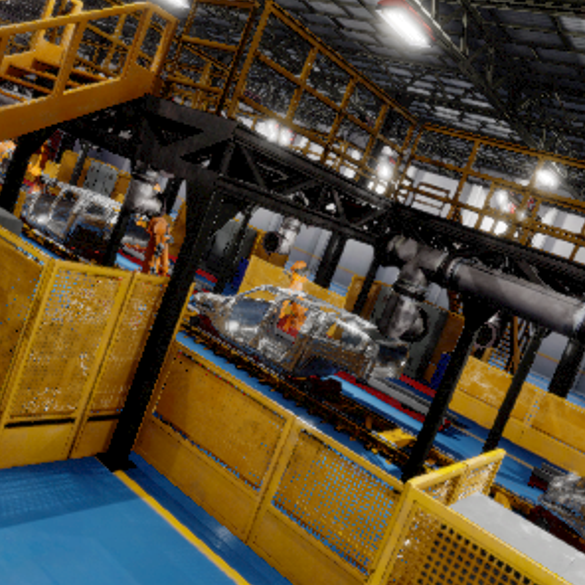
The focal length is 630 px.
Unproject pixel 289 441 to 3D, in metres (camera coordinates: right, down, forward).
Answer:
(-0.04, 1.55, 6.70)

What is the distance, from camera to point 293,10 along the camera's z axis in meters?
19.2

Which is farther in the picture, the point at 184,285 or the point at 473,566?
the point at 184,285

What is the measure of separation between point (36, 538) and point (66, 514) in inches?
19.9

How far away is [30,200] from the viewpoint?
58.6 feet

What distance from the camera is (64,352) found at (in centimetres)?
683

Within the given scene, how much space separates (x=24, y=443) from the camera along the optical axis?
6.63 m

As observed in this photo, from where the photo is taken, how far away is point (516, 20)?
14057mm

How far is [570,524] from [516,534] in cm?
684

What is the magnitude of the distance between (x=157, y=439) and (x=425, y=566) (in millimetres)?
4595

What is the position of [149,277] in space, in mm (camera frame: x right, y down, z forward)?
(-1610, -180, 7063)

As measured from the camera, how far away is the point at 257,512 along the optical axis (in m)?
6.86

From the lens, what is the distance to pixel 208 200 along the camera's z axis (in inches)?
274

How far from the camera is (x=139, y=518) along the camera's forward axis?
6.58 meters

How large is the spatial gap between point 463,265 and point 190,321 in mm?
7157

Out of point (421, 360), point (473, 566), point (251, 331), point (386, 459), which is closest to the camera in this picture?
point (473, 566)

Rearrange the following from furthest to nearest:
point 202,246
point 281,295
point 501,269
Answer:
point 281,295
point 501,269
point 202,246

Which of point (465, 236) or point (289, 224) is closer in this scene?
point (465, 236)

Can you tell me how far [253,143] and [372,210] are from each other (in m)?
3.15

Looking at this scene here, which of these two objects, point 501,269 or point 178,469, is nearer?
point 178,469

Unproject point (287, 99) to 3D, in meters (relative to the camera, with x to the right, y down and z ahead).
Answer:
(-0.31, -11.41, 36.83)

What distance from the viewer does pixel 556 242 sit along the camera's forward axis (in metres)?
31.5

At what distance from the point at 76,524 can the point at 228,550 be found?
61.9 inches
